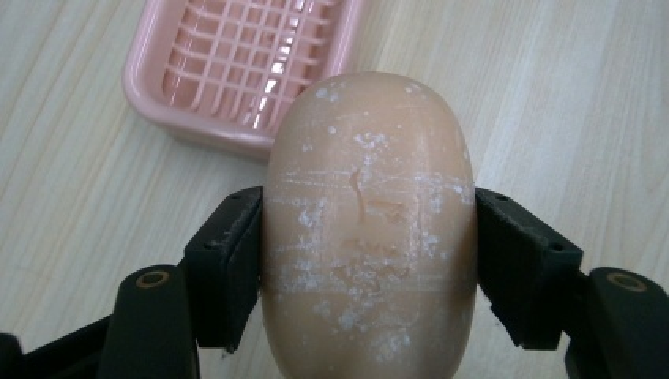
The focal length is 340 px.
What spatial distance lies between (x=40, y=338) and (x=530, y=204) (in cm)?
23.3

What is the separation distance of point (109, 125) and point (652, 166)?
0.261 metres

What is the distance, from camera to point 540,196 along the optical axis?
0.160 meters

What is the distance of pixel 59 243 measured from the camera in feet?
0.522

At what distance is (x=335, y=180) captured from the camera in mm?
76

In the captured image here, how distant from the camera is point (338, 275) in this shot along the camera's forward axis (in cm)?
7.2

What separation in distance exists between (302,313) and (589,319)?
5.5 cm

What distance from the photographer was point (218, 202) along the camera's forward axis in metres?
0.160

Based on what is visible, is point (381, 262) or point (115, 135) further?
point (115, 135)

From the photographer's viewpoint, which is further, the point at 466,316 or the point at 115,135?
the point at 115,135

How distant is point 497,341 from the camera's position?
15.3 cm

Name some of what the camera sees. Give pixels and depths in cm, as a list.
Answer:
- pink slotted plastic dish (196,119): 13.4 cm

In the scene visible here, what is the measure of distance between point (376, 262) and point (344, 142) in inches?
1.08

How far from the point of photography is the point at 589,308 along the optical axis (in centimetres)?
6.3

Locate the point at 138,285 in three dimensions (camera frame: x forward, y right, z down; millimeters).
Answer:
(65, -37, 18)

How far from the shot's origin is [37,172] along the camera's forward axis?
0.163 m

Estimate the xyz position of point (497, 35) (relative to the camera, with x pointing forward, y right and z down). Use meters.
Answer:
(0.170, 0.081, -0.077)

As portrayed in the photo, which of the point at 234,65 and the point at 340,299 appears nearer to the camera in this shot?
the point at 340,299
